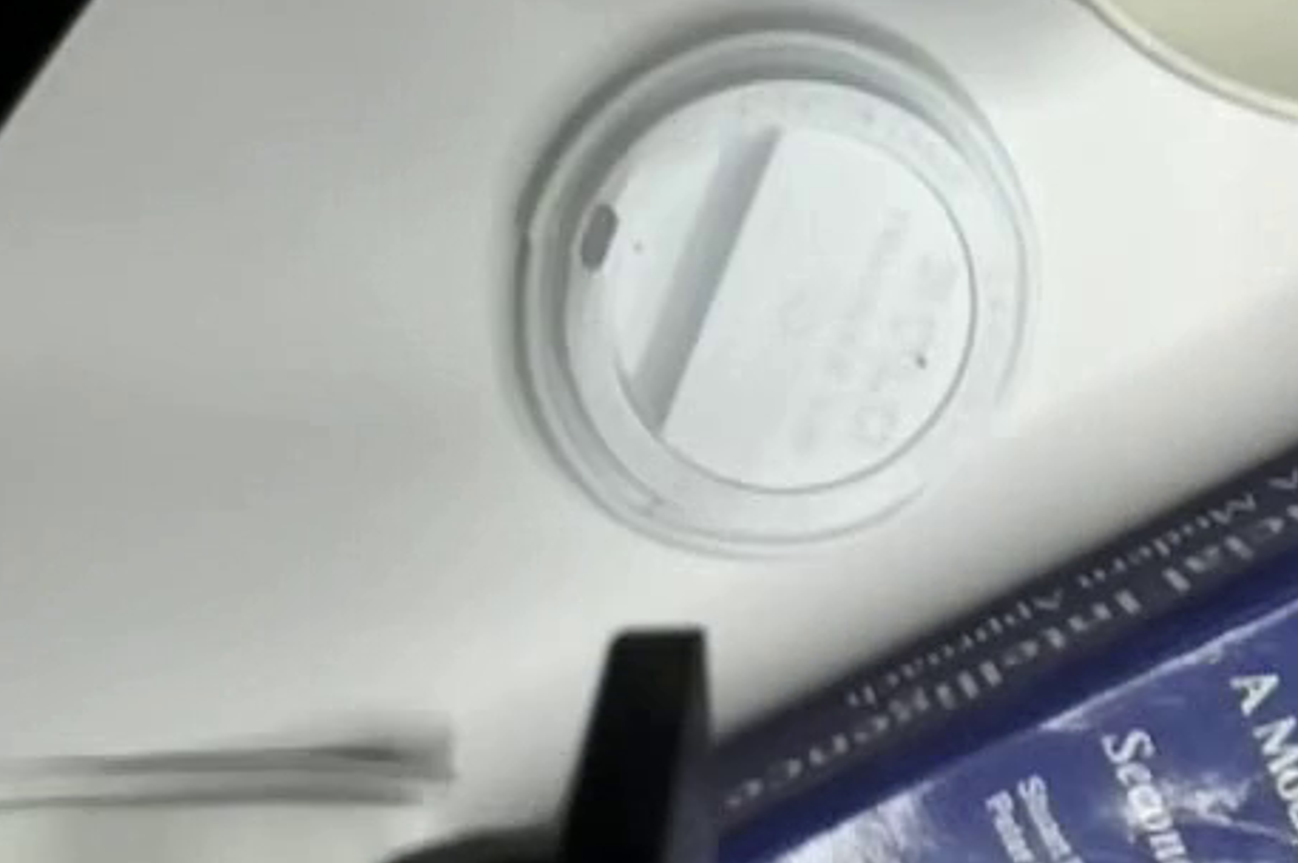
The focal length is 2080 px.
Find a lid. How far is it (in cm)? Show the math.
Location: (773, 222)
Opposite edges: (776, 29), (776, 546)
Size in pixels = 546 - 29 = 517 px
Physical size ≈ 8.7 cm
Depth = focal length × physical size / size in pixels = 2080 × 8.7 / 517 = 35.0 cm
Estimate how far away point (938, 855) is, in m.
0.33
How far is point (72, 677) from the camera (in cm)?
34.5
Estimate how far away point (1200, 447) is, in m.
0.36
